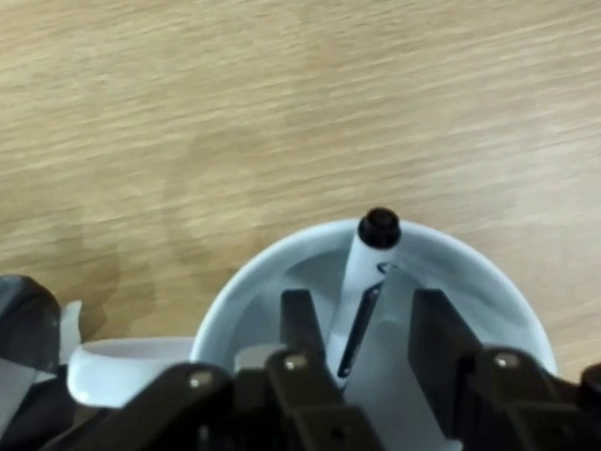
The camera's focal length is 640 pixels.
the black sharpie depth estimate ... 16.5 cm
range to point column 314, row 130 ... 24.9 cm
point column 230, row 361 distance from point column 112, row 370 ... 3.2 cm
